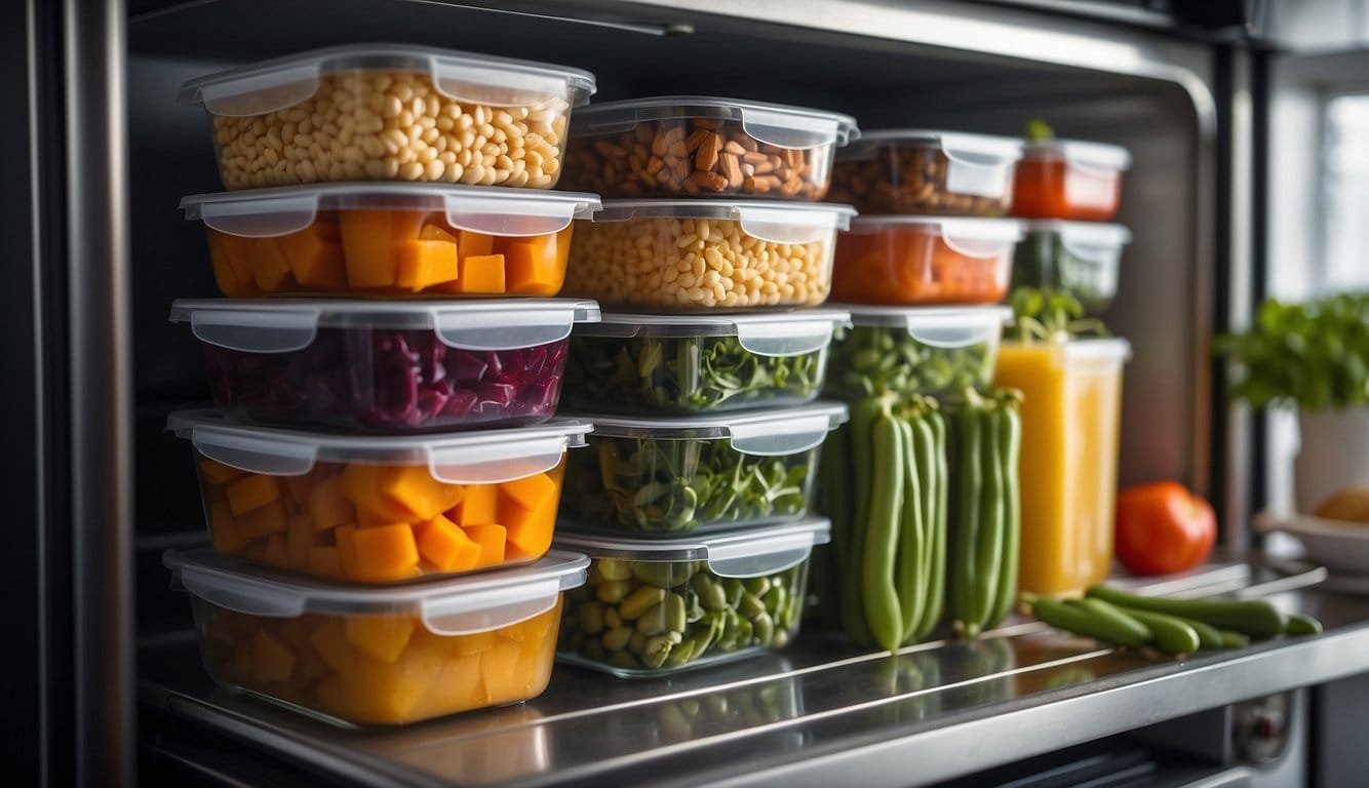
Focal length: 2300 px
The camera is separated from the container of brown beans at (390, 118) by 96.6 centimetres.
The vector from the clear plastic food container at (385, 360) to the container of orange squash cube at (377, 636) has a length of 11.7 centimetres.
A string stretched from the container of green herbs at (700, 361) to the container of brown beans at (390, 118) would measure 20.4 centimetres.
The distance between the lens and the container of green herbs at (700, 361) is 108.6 centimetres.
